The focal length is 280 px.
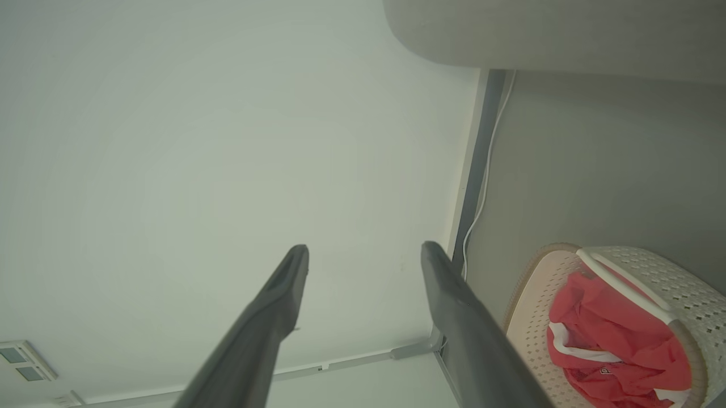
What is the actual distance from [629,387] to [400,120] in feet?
2.093

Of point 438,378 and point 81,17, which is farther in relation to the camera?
point 438,378

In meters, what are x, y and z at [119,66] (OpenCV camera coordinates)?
(-0.436, -0.286, 0.483)

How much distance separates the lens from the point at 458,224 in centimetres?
81.4

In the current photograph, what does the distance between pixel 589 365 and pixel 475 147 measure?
522 millimetres

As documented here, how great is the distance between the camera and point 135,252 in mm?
645

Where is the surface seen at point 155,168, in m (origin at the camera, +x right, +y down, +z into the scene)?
(-0.432, -0.119, 0.576)

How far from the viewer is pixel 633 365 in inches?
15.40

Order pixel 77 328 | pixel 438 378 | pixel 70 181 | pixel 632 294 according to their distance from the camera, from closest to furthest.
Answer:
pixel 632 294
pixel 70 181
pixel 77 328
pixel 438 378

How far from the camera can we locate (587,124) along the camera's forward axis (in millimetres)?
470

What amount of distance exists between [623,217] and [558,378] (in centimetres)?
30.2

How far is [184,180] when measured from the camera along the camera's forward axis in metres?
0.601

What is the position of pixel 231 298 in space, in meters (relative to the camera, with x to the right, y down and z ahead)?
(-0.359, 0.198, 0.763)

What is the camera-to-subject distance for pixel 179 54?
50.2 cm

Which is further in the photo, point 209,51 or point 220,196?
point 220,196

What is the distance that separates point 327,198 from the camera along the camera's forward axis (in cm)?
70.1

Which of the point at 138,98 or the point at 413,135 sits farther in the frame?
the point at 413,135

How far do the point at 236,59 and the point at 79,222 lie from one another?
1.601ft

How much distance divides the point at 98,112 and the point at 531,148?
860 mm

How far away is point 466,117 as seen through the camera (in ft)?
2.282

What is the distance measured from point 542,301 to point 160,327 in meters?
0.911

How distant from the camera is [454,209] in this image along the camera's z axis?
80.5 centimetres

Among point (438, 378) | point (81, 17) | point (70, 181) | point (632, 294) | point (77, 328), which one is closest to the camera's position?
point (632, 294)
